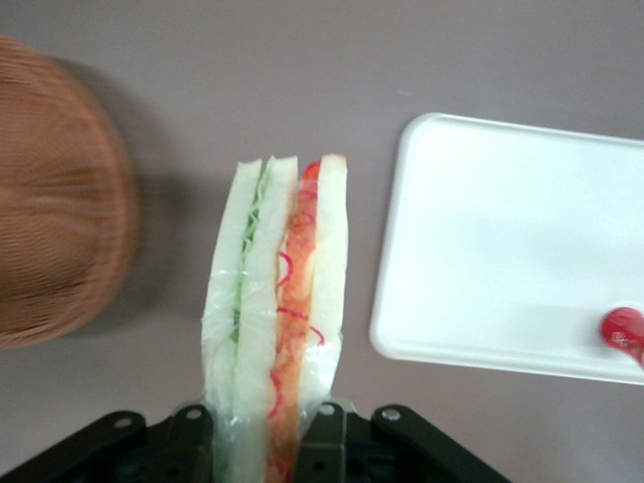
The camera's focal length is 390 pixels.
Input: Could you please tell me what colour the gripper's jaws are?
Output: Black
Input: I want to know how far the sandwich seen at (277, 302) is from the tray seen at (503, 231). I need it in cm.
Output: 35.5
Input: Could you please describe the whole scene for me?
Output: A gripper at the bottom of the view is at a wrapped sandwich with white bread and green and orange-red fillings. A brown woven basket is on the left, and a white tray with a red object on it is on the right. Everything is set on a plain grey surface.
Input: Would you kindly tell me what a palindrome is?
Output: A palindrome is a word or phrase that reads the same forwards and backwards, such as "level".
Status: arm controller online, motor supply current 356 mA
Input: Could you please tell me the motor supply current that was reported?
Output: 356 mA
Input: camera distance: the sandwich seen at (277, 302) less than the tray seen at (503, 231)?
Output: yes
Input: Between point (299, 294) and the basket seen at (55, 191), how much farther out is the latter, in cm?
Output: 26.3
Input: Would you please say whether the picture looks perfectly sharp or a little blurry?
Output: A little blurry
